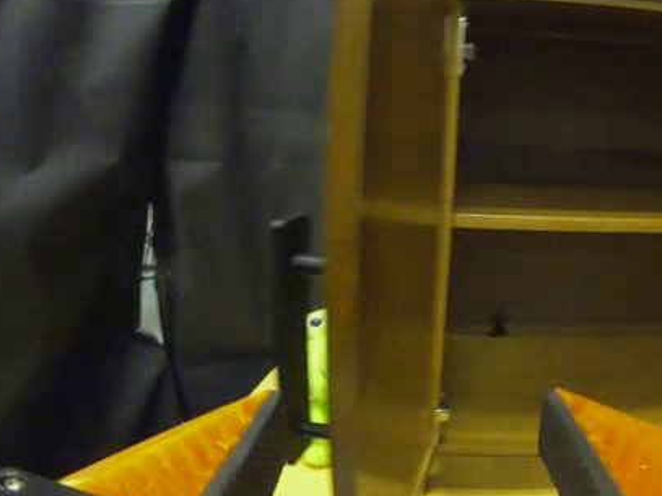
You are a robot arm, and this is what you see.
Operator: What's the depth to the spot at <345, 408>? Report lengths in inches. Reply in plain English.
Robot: Relative to the camera, the spot at <345, 408> sits at a depth of 6.7 inches.
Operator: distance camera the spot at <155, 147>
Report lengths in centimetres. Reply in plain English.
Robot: The spot at <155, 147> lies at roughly 65.1 centimetres from the camera.
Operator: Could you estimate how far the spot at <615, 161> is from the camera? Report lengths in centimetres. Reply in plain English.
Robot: The spot at <615, 161> sits 68.6 centimetres from the camera.
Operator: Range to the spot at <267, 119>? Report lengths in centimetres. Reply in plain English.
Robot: The spot at <267, 119> is at a depth of 75.1 centimetres.
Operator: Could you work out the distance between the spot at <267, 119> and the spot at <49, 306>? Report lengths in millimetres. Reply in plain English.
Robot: The direct distance between the spot at <267, 119> and the spot at <49, 306> works out to 434 millimetres.
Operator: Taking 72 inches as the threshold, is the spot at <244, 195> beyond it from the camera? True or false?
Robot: false
